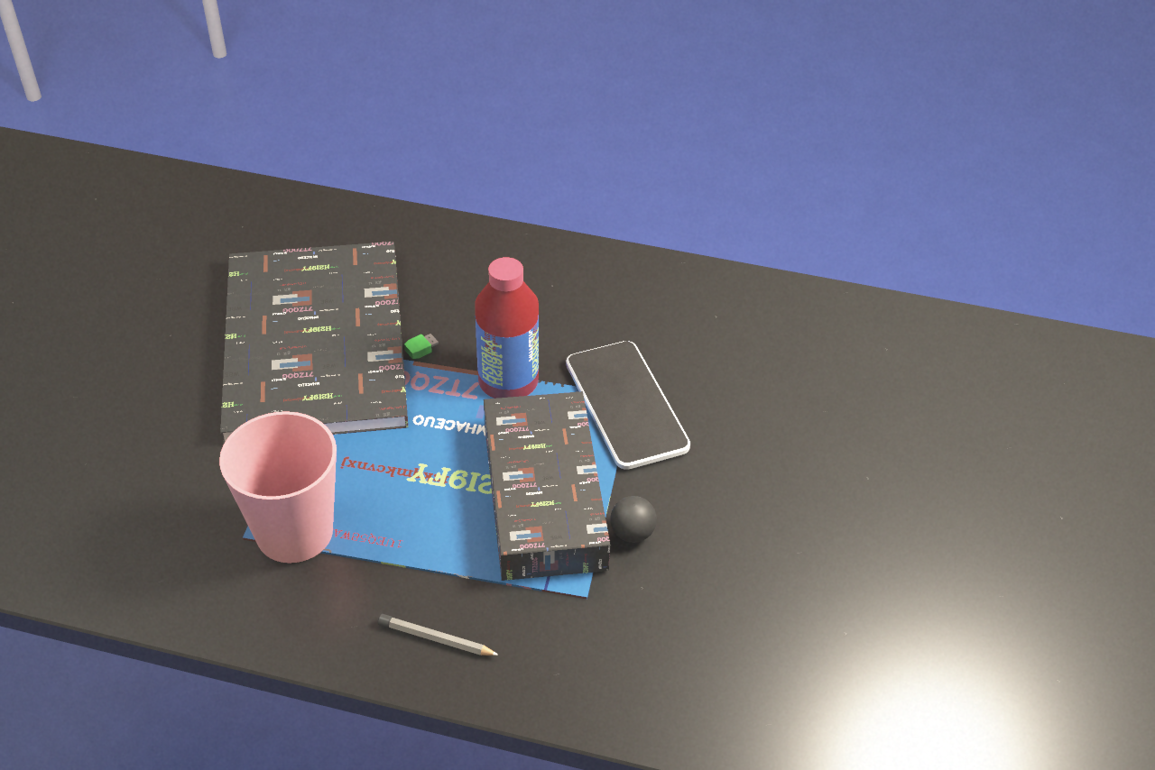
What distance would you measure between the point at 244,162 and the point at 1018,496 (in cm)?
182.6

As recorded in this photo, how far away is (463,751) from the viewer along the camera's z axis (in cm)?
179.0

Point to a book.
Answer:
(315, 338)

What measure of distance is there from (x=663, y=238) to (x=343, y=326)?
126.5cm

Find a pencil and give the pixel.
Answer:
(434, 635)

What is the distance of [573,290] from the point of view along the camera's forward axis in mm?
1386

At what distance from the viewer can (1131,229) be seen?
2548 millimetres

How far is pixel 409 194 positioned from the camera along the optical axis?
101.37 inches

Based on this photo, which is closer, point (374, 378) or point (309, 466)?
point (309, 466)

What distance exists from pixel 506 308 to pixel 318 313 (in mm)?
226

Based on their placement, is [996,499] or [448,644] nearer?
[448,644]

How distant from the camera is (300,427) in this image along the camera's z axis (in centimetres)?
113.0

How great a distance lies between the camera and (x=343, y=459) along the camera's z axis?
1223 millimetres

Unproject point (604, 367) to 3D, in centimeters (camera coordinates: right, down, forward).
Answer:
(2.5, -1.7, 129.7)

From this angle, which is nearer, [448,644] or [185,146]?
[448,644]

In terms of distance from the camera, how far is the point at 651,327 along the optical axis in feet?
4.43

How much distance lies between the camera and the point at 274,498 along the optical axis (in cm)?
106.2

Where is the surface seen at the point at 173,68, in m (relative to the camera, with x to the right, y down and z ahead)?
(-0.835, -0.656, 2.842)

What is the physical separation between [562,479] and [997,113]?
194.9cm
